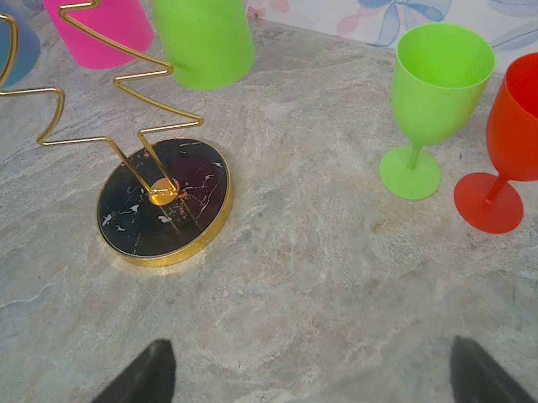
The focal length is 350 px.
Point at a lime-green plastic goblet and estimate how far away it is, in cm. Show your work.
Position in the image: (444, 66)
Opposite edges: (385, 185), (460, 26)
Apparent size = √((460 − 385)² + (185 − 26)²) = 176 px
Actual size ≈ 18.4 cm
Depth = focal length × actual size ÷ apparent size = 350 × 18.4 ÷ 176 = 36.6 cm
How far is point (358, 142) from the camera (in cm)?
46.3
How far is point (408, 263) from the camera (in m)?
0.369
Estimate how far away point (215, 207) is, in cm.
39.5
